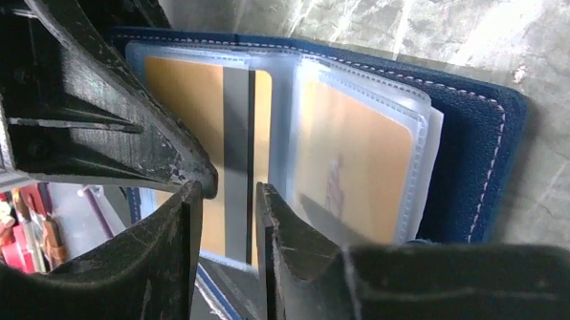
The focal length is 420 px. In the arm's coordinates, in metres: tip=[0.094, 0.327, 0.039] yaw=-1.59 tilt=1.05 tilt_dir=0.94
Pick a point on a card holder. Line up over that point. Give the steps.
Card holder: at (483, 107)
Going straight down, the gripper lands at: (257, 184)
Error right in the picture ≈ 0.068 m
Error up in the picture ≈ 0.042 m
Picture right, in the arm's axes = (cos(yaw), sin(yaw)) = (cos(-1.59), sin(-1.59)) = (-0.019, -1.000)
Picture up, in the arm's axes = (-sin(yaw), cos(yaw)) = (1.000, -0.019)
Move = error right × picture right + error up × picture up = 0.068 × (-0.019, -1.000) + 0.042 × (1.000, -0.019) = (0.041, -0.069) m
Goal = tip + move = (0.094, 0.327) + (0.041, -0.069) = (0.135, 0.258) m
Length of the move = √(0.041² + (-0.069)²) = 0.080 m
Lined up before the move (within 0.02 m)? 0.080 ≥ 0.02, so no
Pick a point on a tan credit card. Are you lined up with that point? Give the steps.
Tan credit card: at (354, 142)
Going straight down, the gripper lands at: (257, 184)
Error right in the picture ≈ 0.038 m
Error up in the picture ≈ 0.026 m
Picture right, in the arm's axes = (cos(yaw), sin(yaw)) = (cos(-1.59), sin(-1.59)) = (-0.019, -1.000)
Picture up, in the arm's axes = (-sin(yaw), cos(yaw)) = (1.000, -0.019)
Move = error right × picture right + error up × picture up = 0.038 × (-0.019, -1.000) + 0.026 × (1.000, -0.019) = (0.025, -0.038) m
Goal = tip + move = (0.094, 0.327) + (0.025, -0.038) = (0.119, 0.289) m
Length of the move = √(0.025² + (-0.038)²) = 0.045 m
Lined up (within 0.02 m)? 0.045 ≥ 0.02, so no
